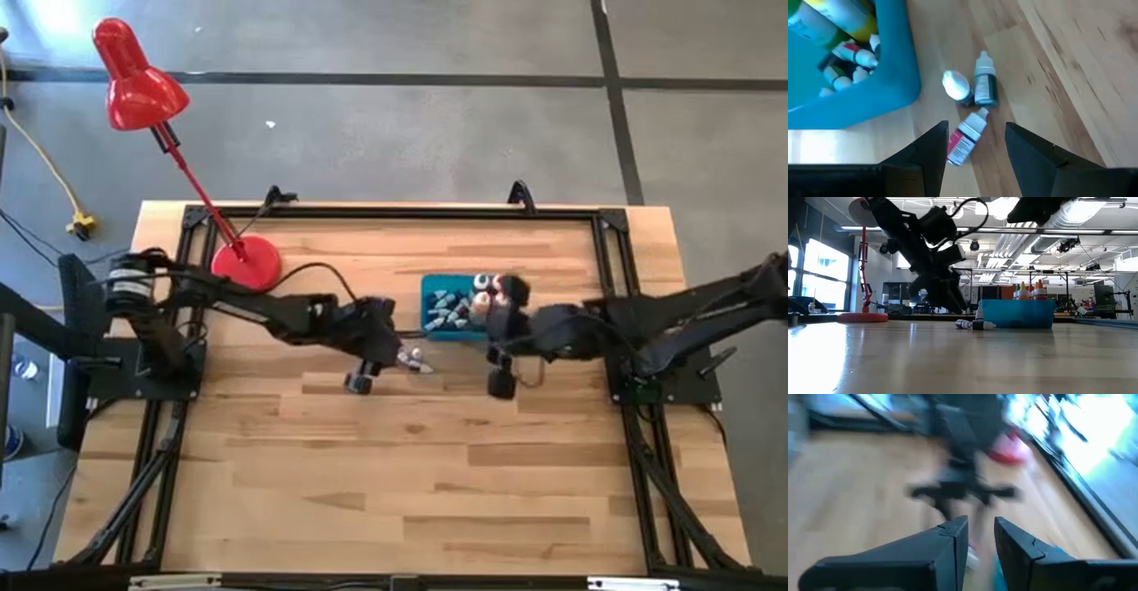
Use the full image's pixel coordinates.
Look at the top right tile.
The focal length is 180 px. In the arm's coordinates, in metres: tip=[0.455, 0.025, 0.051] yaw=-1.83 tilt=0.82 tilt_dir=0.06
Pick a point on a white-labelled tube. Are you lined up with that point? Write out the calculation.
White-labelled tube: at (964, 143)
Spot straight below the gripper: (991, 141)
Gap right in the image: about -0.017 m
Gap up in the image: about -0.002 m
Image right, in the arm's axes = (cos(yaw), sin(yaw)) = (cos(-1.83), sin(-1.83)) = (-0.256, -0.967)
Image up, in the arm's axes = (-sin(yaw), cos(yaw)) = (0.967, -0.256)
Move = gap right * image right + gap up * image up = -0.017 * (-0.256, -0.967) + (-0.002) * (0.967, -0.256) = (0.002, 0.017) m
Goal = tip + move = (0.455, 0.025) + (0.002, 0.017) = (0.457, 0.042) m
Length of the move = sqrt(0.002^2 + 0.017^2) = 0.017 m
Lined up (within 0.02 m)? 0.017 < 0.02, so yes
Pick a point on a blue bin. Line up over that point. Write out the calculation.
Blue bin: at (892, 82)
Spot straight below the gripper: (991, 141)
Gap right in the image: about -0.067 m
Gap up in the image: about 0.041 m
Image right, in the arm's axes = (cos(yaw), sin(yaw)) = (cos(-1.83), sin(-1.83)) = (-0.256, -0.967)
Image up, in the arm's axes = (-sin(yaw), cos(yaw)) = (0.967, -0.256)
Move = gap right * image right + gap up * image up = -0.067 * (-0.256, -0.967) + 0.041 * (0.967, -0.256) = (0.057, 0.054) m
Goal = tip + move = (0.455, 0.025) + (0.057, 0.054) = (0.512, 0.079) m
Length of the move = sqrt(0.057^2 + 0.054^2) = 0.079 m
Lined up before moving (within 0.02 m)? 0.079 >= 0.02, so no
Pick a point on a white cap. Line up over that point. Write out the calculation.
White cap: at (956, 87)
Spot straight below the gripper: (991, 141)
Gap right in the image: about -0.017 m
Gap up in the image: about 0.033 m
Image right, in the arm's axes = (cos(yaw), sin(yaw)) = (cos(-1.83), sin(-1.83)) = (-0.256, -0.967)
Image up, in the arm's axes = (-sin(yaw), cos(yaw)) = (0.967, -0.256)
Move = gap right * image right + gap up * image up = -0.017 * (-0.256, -0.967) + 0.033 * (0.967, -0.256) = (0.036, 0.008) m
Goal = tip + move = (0.455, 0.025) + (0.036, 0.008) = (0.491, 0.033) m
Length of the move = sqrt(0.036^2 + 0.008^2) = 0.037 m
Lined up before moving (within 0.02 m)? 0.037 >= 0.02, so no
